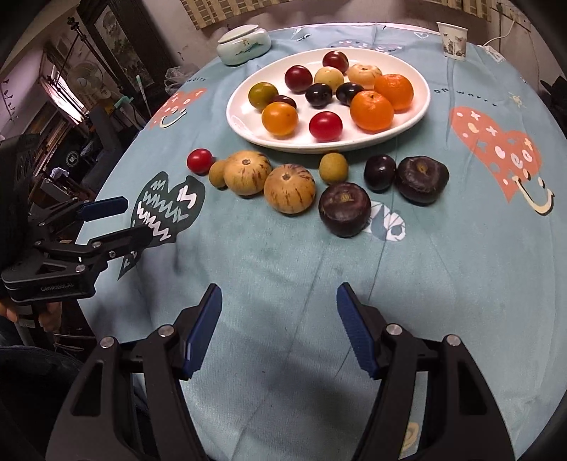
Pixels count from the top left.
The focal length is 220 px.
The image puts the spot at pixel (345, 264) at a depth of 15.2cm.
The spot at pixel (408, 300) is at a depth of 12.7cm.
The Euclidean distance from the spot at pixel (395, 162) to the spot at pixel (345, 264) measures 9.4cm.
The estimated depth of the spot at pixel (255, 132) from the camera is 23.3cm.
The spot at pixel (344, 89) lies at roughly 19.9cm from the camera.
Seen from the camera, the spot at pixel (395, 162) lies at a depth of 15.6cm.
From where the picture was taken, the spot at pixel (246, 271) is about 17.2cm away.
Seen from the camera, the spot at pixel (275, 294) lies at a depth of 15.7cm.
